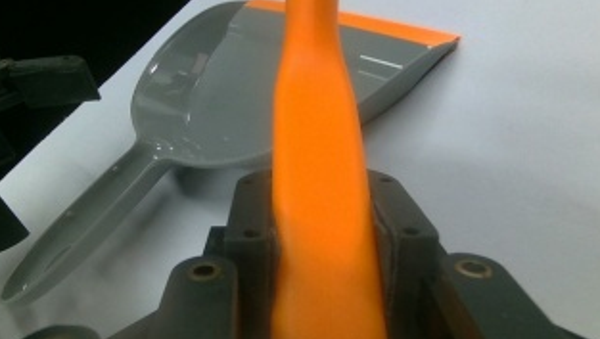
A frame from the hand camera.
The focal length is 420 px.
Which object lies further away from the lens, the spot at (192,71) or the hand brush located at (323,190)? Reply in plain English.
I'd go with the spot at (192,71).
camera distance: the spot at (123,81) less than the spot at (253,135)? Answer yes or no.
No.
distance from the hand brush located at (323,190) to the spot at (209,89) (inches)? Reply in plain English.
9.0 in or so.
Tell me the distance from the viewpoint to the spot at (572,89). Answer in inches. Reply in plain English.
About 7.4 in.
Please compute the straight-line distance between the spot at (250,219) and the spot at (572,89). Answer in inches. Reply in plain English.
I'd say 6.7 in.
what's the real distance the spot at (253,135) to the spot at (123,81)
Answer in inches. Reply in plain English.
Around 6.8 in.
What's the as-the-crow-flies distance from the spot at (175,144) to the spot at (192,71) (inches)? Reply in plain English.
Roughly 3.3 in in a straight line.
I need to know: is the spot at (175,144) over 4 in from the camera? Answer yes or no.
Yes.
